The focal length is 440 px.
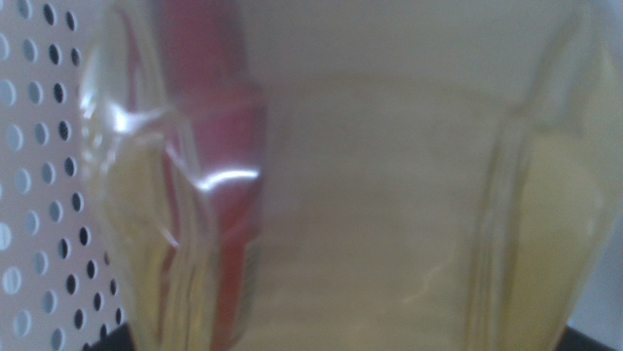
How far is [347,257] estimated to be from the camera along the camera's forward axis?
0.15m

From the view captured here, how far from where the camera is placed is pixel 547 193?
0.20m

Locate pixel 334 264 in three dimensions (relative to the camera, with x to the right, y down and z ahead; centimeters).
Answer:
(0.6, 3.0, 15.2)

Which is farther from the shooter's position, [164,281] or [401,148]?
[401,148]

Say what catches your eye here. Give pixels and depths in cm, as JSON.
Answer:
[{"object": "bottle", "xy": [390, 195], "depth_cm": 18.1}]

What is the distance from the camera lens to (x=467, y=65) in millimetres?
203

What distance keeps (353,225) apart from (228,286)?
0.05m

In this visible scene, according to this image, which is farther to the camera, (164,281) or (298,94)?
(298,94)

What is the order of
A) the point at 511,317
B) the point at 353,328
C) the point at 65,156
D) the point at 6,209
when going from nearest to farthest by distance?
1. the point at 511,317
2. the point at 353,328
3. the point at 6,209
4. the point at 65,156

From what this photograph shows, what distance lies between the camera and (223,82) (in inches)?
7.55

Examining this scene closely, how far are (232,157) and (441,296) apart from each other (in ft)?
0.33

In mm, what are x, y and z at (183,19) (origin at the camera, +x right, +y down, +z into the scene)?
(-55, -66, 184)

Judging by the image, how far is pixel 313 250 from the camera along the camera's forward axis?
0.16 metres

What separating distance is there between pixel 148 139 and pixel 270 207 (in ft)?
0.19

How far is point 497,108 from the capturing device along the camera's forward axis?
0.21 m

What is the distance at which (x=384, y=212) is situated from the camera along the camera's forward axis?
0.17 meters

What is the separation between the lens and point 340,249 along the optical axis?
0.518 ft
